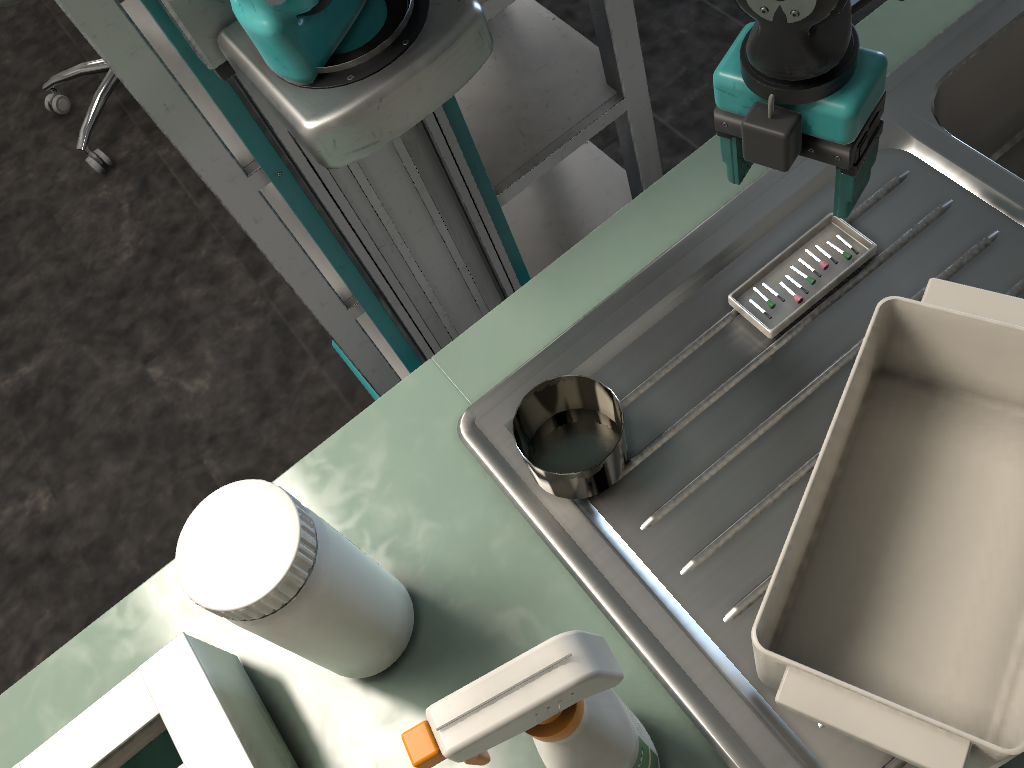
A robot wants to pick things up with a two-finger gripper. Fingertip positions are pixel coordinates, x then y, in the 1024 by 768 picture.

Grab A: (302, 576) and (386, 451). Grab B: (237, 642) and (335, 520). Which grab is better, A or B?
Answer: B

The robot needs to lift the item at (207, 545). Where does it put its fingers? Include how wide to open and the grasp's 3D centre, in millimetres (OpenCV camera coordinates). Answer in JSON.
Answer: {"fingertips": [[218, 623], [304, 496]], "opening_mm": 90, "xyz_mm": [-153, 107, 583]}

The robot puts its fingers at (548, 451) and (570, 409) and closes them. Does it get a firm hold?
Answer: No

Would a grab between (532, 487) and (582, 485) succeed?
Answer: No

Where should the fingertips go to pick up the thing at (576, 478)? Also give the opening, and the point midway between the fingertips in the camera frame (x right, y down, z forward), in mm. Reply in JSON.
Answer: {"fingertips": [[524, 483], [639, 461]], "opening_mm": 89, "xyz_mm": [52, 67, 718]}

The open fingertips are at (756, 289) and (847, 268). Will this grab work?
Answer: No

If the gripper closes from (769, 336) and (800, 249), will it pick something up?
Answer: No

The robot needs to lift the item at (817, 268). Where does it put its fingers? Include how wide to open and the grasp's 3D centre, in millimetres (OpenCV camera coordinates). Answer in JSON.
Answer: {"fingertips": [[769, 253], [835, 305]], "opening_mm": 73, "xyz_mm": [235, -85, 774]}

